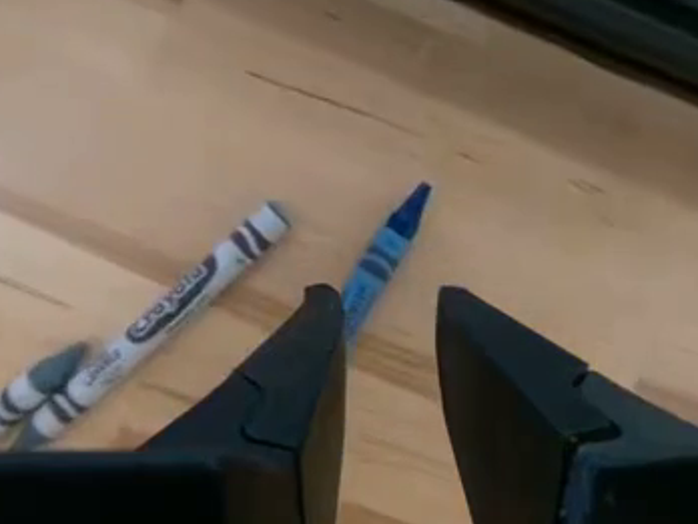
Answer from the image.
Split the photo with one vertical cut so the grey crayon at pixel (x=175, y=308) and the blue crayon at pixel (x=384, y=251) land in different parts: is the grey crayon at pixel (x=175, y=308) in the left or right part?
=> left
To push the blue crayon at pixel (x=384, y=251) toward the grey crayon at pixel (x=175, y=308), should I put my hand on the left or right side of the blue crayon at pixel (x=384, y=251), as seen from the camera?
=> right
